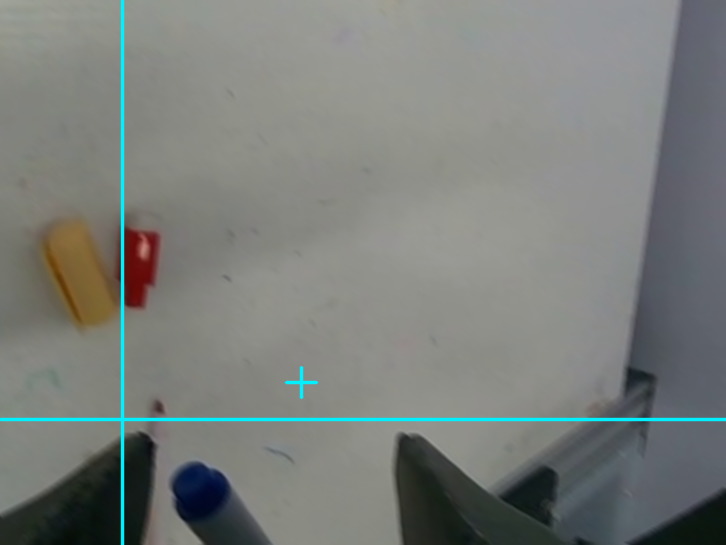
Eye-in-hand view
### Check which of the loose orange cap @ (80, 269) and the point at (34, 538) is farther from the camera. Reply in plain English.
Out of the loose orange cap @ (80, 269) and the point at (34, 538), the one further from the camera is the loose orange cap @ (80, 269).

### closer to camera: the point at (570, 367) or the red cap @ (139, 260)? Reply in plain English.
Between the red cap @ (139, 260) and the point at (570, 367), the nearer to the camera turns out to be the red cap @ (139, 260).

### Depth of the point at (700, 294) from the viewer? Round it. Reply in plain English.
The distance from the camera to the point at (700, 294) is 70 centimeters.

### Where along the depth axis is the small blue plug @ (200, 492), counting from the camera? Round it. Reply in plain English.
From where the picture was taken, the small blue plug @ (200, 492) is about 11 centimeters away.

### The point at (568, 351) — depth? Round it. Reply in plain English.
The depth of the point at (568, 351) is 61 centimeters.

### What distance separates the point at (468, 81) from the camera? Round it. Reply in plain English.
In this image, the depth of the point at (468, 81) is roughly 43 centimeters.

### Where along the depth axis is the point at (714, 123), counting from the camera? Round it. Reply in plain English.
The camera is separated from the point at (714, 123) by 65 centimeters.

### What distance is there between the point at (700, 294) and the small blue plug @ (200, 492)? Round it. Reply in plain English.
The real-world distance between the point at (700, 294) and the small blue plug @ (200, 492) is approximately 68 centimeters.

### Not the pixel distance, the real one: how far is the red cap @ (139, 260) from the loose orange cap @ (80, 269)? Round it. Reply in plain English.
The distance of the red cap @ (139, 260) from the loose orange cap @ (80, 269) is about 3 centimeters.

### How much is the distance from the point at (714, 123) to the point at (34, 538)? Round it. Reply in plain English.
In the real scene, the point at (714, 123) and the point at (34, 538) are separated by 69 centimeters, point to point.

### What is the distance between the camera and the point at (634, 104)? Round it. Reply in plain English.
The picture puts the point at (634, 104) at a depth of 59 centimeters.

